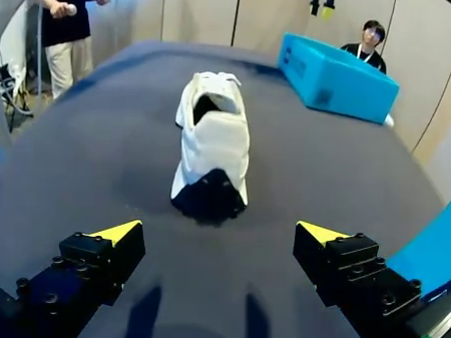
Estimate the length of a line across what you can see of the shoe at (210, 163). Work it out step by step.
Actual size ≈ 19.1 cm
Edges: (207, 220), (215, 72)
Apparent size = √((215 - 207)² + (220 - 72)²) = 148 px
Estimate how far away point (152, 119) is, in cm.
37.9
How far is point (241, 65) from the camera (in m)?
0.702
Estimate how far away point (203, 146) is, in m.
0.190
